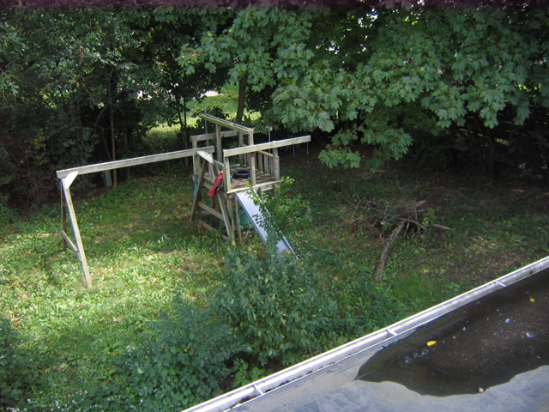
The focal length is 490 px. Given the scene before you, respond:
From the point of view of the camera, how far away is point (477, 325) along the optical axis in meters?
3.54

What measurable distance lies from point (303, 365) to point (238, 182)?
5.26m

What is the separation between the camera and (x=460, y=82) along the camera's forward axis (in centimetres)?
798

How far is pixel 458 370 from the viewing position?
310 cm

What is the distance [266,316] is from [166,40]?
711 cm

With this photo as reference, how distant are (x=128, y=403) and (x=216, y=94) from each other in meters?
18.0

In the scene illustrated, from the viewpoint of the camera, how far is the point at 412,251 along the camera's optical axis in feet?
24.7

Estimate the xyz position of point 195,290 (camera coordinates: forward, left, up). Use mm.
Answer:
(6648, 1086, -1156)

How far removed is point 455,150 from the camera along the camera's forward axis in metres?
10.8

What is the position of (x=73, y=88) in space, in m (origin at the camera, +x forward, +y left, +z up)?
(8.98, 3.72, 2.16)

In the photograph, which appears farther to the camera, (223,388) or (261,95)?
(261,95)

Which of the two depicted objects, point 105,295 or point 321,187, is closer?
point 105,295

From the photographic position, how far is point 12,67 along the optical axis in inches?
339

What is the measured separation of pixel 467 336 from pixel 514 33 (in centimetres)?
547

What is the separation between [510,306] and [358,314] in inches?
96.2

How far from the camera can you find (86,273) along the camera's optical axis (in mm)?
6758

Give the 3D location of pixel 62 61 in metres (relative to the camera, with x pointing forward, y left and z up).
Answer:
(8.27, 3.61, 2.46)

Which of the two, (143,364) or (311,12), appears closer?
(143,364)

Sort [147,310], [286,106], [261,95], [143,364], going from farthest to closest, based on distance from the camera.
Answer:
[261,95] → [286,106] → [147,310] → [143,364]

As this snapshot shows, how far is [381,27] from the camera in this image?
7.80 meters

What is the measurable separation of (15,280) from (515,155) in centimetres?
940

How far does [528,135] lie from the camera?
369 inches

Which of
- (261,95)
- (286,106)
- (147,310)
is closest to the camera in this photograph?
(147,310)
